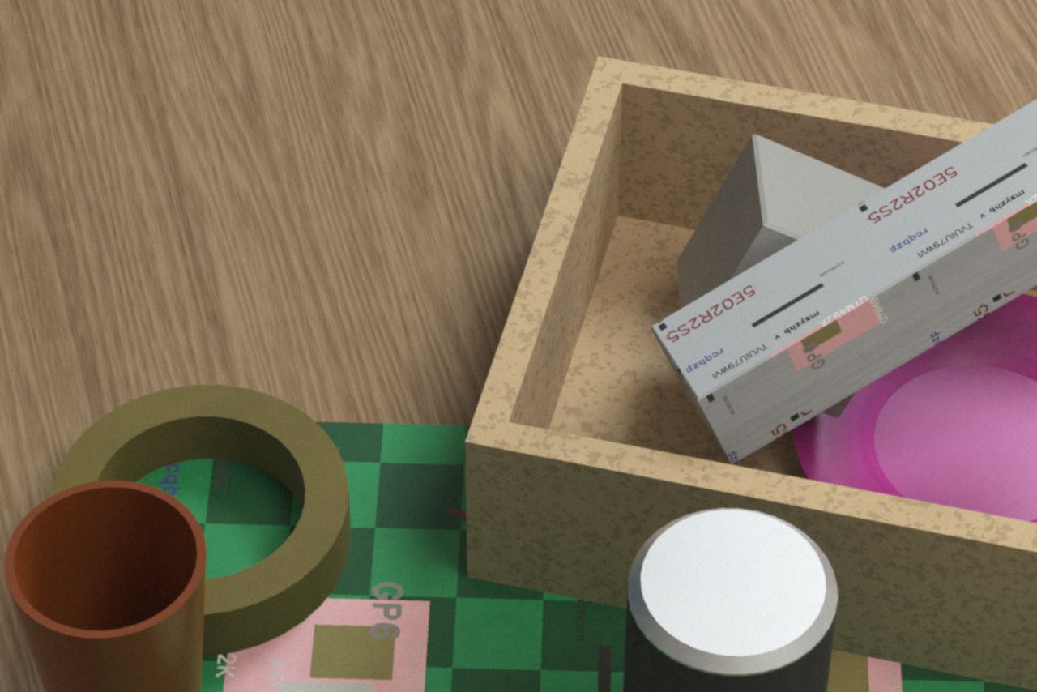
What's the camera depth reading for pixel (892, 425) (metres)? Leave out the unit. 1.23
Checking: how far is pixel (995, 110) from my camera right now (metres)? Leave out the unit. 1.36
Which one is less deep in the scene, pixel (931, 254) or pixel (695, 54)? pixel (931, 254)
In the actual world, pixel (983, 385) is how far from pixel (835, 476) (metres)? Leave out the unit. 0.08
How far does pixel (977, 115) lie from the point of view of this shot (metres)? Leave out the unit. 1.36
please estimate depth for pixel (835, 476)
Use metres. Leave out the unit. 1.20
